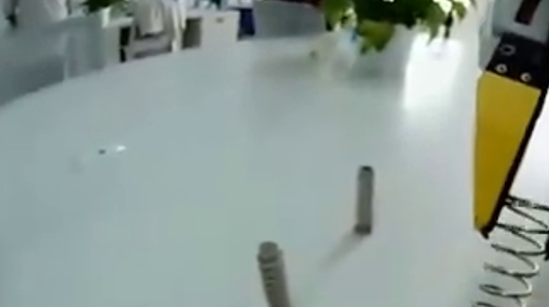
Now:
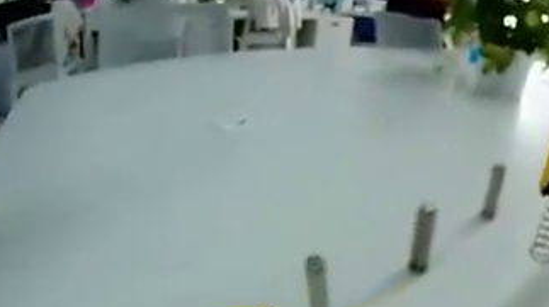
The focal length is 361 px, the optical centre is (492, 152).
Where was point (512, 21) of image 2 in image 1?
out of view
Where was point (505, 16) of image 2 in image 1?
out of view
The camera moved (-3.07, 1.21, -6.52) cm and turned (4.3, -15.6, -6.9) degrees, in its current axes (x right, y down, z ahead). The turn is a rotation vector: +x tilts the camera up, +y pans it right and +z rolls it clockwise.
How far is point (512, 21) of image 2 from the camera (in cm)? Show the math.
Same point in image 1: out of view, so can't triangulate
Estimated depth ≈ 84.0 cm
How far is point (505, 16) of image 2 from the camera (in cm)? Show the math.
Same point in image 1: out of view, so can't triangulate
Estimated depth ≈ 84.0 cm
